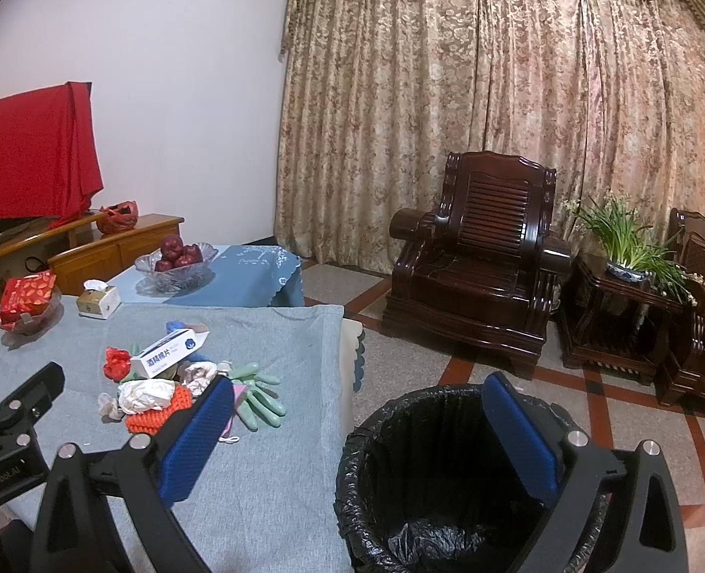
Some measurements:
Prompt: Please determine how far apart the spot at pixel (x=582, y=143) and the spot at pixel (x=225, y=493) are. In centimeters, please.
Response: 224.0

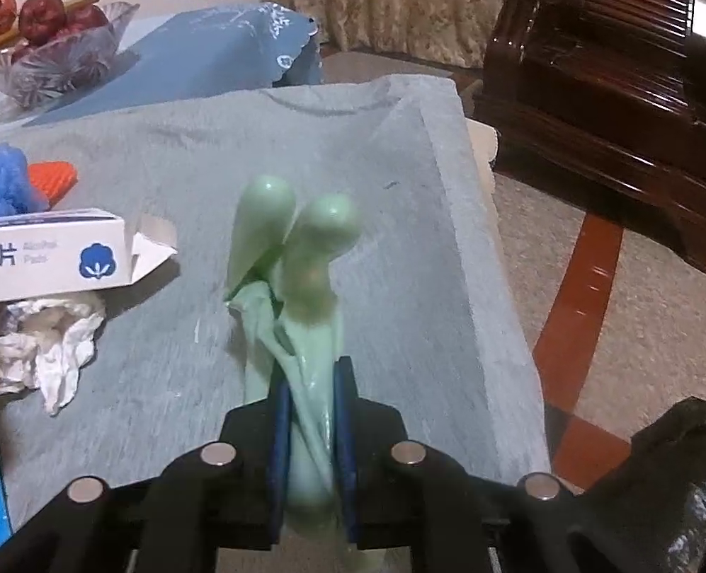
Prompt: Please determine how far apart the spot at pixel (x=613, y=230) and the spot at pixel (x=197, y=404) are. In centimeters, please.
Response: 115.5

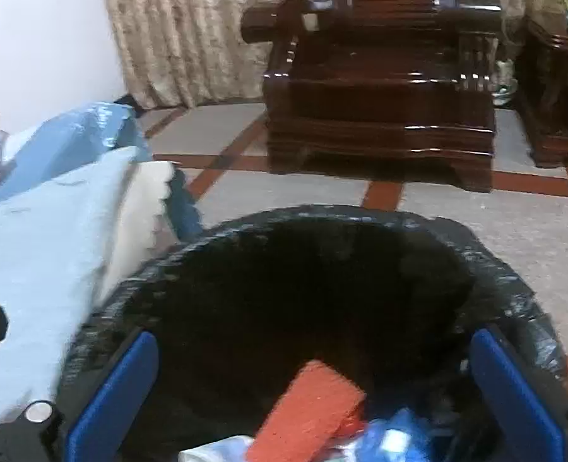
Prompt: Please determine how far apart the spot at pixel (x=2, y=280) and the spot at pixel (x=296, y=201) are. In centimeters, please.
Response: 101.0

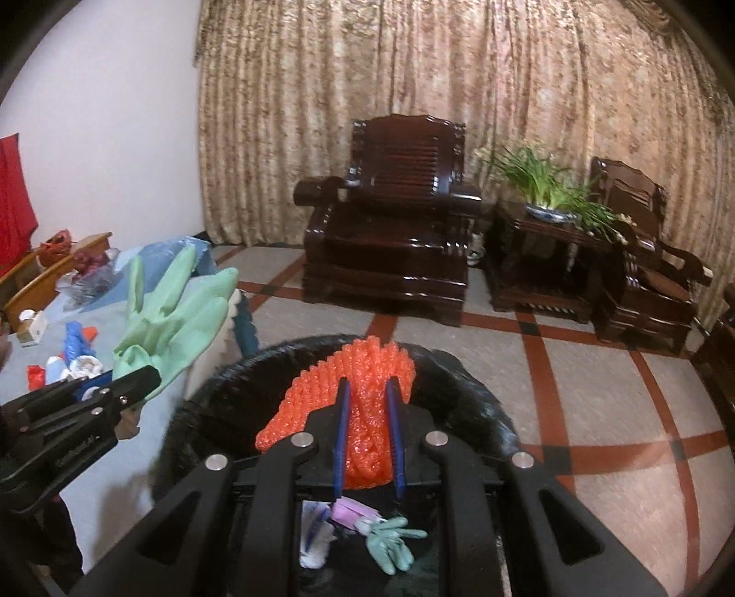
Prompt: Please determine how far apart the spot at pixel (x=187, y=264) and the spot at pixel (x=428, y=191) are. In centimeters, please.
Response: 162.3

